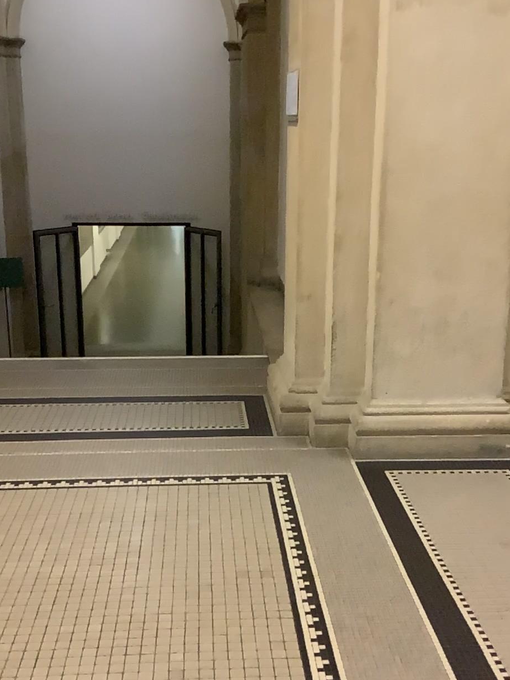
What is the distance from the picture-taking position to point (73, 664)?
2621mm

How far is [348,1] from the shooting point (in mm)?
4125

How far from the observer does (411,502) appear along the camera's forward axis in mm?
3772

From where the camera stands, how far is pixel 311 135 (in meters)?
4.43

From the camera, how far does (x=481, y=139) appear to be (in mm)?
4050

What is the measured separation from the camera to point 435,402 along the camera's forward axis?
4.30m

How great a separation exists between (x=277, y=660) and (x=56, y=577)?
918mm

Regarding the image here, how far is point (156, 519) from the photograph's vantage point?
3.63m

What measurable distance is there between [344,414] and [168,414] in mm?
1034

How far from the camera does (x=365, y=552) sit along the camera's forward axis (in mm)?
3335

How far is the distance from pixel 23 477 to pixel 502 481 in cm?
218

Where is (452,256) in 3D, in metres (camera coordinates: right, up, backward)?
(0.92, 0.39, -4.15)

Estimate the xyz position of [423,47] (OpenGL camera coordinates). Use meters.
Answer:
(0.74, 1.28, -3.90)

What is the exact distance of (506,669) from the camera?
2615 millimetres

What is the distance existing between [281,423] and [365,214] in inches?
48.6

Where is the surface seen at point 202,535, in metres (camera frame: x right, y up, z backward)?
(-0.21, -0.77, -3.48)
